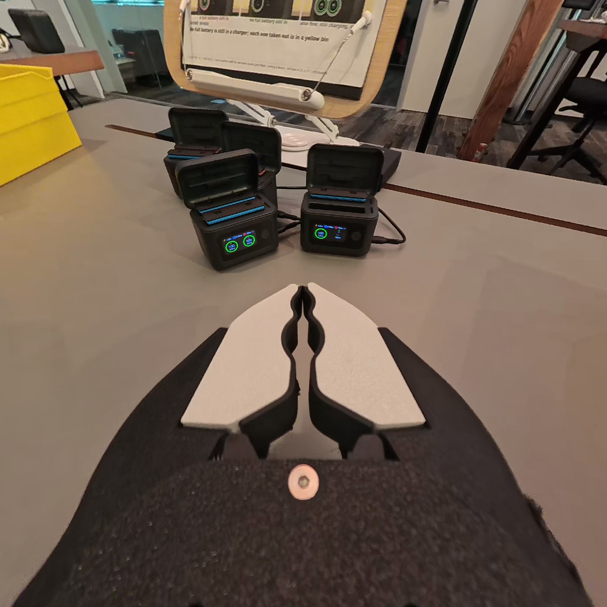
Checking the spot at pixel (42, 343) against the spot at pixel (342, 162), the farther from the camera turns out to be the spot at pixel (342, 162).
The spot at pixel (330, 316) and the spot at pixel (350, 43) differ in depth, and the closer of them is the spot at pixel (330, 316).
In camera coordinates, the spot at pixel (374, 51) has a depth of 27.9 centimeters.
A string stretched from the spot at pixel (330, 316) to the spot at pixel (374, 51) would measure 33.9 centimeters.
The spot at pixel (395, 283) sits 25.5 centimeters from the camera.
